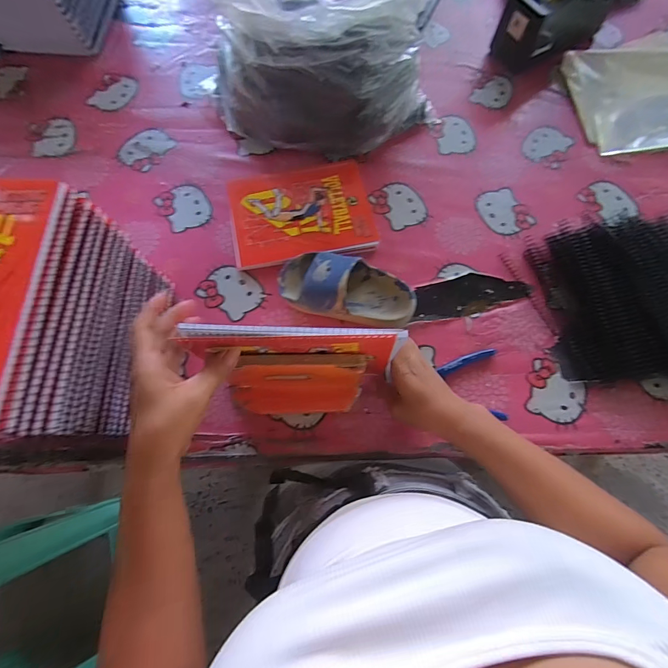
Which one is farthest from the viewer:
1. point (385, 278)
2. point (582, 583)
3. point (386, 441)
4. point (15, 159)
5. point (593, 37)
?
point (593, 37)

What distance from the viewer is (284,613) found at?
0.623 ft

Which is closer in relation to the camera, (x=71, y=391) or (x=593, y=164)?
(x=71, y=391)

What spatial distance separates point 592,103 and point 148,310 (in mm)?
748

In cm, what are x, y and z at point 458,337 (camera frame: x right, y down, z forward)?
(16.5, 0.4, 48.0)

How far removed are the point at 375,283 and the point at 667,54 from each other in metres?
0.64

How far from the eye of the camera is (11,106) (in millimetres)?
597

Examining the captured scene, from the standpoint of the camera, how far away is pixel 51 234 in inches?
11.22

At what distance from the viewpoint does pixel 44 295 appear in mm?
274

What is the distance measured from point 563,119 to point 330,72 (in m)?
0.41

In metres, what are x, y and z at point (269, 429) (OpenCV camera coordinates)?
(-0.078, 0.115, 0.436)

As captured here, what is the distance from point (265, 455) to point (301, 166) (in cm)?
42.4

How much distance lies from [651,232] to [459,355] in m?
0.31

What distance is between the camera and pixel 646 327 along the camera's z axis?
17.59 inches

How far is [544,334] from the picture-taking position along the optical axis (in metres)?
0.48

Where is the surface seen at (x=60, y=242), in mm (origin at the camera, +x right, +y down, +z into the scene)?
(-219, -73, 290)

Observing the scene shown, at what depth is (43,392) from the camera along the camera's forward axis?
0.892 ft

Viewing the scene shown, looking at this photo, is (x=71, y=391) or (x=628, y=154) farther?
(x=628, y=154)

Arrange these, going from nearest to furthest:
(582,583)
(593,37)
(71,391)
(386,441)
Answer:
(582,583), (71,391), (386,441), (593,37)

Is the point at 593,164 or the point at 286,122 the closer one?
the point at 286,122

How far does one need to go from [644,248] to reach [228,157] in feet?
2.00

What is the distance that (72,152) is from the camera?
57.1cm

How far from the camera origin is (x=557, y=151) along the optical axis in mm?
578
